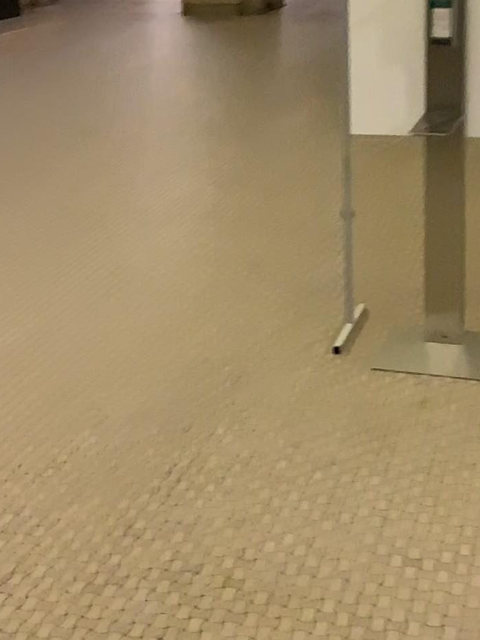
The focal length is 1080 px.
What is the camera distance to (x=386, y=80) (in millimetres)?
3545

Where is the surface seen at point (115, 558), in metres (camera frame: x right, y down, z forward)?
(-0.29, 0.57, 2.67)

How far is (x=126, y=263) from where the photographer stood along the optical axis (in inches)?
183

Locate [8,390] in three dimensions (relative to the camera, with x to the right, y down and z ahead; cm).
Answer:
(-74, 22, 358)

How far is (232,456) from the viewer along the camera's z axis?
3.12 m

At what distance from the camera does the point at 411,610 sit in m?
2.41

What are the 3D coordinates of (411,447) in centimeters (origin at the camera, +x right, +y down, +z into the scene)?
(49, 36, 310)

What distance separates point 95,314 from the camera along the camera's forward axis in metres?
4.16

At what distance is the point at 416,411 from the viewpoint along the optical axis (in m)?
3.30

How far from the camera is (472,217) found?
15.6 feet

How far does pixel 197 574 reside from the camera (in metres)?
2.59

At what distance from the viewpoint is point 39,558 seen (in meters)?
2.70
